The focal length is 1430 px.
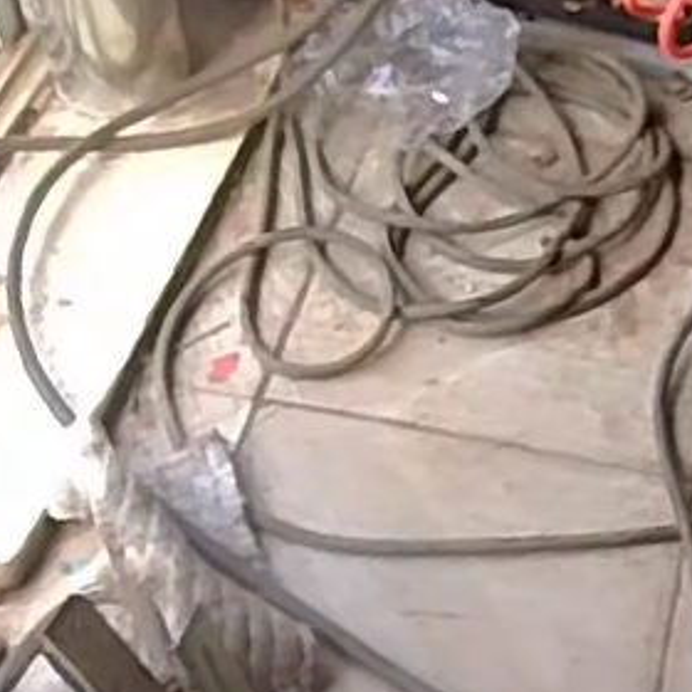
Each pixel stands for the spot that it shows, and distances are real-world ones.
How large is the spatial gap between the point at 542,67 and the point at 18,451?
53.9 centimetres

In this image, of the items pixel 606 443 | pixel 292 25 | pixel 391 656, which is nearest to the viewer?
pixel 391 656

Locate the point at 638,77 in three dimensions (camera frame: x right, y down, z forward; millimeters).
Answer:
(234, -215, 1154)

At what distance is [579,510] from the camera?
918 mm

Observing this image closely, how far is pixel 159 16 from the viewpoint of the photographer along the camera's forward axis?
115.7cm

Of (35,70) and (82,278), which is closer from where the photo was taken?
(82,278)

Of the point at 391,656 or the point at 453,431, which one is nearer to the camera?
the point at 391,656

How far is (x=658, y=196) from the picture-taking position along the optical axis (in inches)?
42.82

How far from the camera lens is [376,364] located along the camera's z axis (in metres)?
1.016

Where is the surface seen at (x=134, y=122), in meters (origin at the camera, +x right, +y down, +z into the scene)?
(-0.175, -0.185, 1.177)

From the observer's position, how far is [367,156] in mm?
1131

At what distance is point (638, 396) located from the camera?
0.980 m

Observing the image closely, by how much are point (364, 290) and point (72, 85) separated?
332 millimetres

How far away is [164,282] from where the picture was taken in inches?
42.58

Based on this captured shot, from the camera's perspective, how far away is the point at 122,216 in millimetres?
1121

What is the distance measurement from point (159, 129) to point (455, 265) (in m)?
0.287

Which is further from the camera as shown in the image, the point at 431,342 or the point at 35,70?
the point at 35,70

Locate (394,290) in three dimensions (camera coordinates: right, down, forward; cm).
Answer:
(3.5, -4.1, 104.8)

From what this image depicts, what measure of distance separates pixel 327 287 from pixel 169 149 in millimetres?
205

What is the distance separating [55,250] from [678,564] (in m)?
0.521

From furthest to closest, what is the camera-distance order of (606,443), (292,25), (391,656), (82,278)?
(292,25) > (82,278) > (606,443) > (391,656)

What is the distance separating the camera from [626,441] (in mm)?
956
